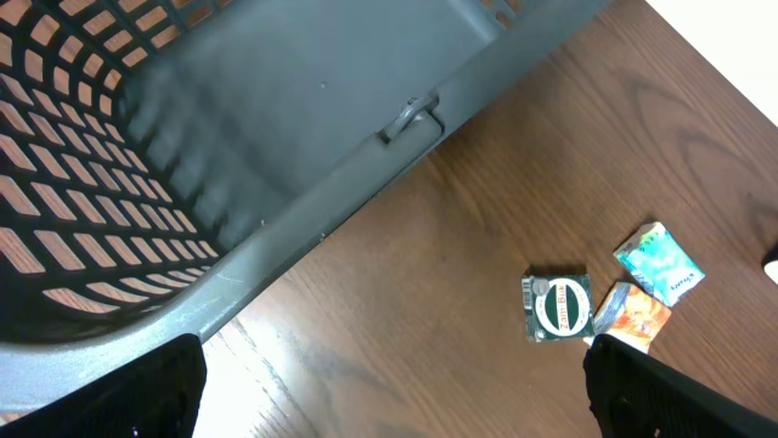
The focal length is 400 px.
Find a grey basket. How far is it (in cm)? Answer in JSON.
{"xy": [203, 141], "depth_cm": 39.1}
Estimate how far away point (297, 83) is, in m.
0.409
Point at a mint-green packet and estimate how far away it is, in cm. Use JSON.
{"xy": [649, 254], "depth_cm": 39.2}
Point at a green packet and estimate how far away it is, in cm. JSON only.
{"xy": [557, 296], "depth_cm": 38.5}
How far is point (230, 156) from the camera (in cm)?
39.1
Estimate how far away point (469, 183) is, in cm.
42.0
